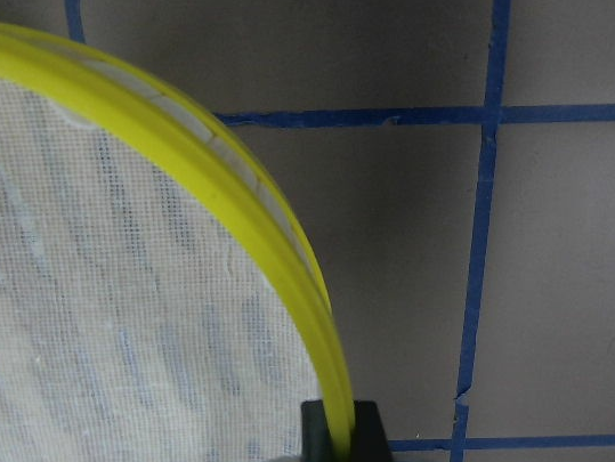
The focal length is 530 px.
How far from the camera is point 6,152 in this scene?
172mm

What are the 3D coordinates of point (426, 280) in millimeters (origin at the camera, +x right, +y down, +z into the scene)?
(77, 32, 343)

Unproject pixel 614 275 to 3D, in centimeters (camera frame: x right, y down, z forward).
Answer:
(19.8, 2.9, 34.4)

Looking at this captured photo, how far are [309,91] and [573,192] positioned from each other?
6.74 inches

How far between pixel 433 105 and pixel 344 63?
5.7cm

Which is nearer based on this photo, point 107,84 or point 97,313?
point 107,84

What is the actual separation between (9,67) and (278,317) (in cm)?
10.5

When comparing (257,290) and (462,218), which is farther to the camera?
(462,218)

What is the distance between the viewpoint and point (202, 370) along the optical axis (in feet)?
0.622

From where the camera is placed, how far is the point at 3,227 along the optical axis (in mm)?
182

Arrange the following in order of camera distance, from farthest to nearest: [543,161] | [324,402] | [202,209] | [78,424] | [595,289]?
[595,289] → [543,161] → [78,424] → [202,209] → [324,402]

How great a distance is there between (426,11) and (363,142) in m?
0.077

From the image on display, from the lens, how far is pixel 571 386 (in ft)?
1.216

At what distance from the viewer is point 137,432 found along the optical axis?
0.201m

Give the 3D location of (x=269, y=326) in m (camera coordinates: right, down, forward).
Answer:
(-0.012, 0.032, 0.175)

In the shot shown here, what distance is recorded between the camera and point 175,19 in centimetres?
29.3

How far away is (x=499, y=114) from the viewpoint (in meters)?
0.311

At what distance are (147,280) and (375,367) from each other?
8.69 inches

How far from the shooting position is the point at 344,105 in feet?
1.011

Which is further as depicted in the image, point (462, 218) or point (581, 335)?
point (581, 335)

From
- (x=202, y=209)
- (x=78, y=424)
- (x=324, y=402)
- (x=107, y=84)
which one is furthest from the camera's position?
(x=78, y=424)

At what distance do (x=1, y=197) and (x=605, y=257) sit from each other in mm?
336

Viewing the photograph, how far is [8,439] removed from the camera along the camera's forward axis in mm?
203
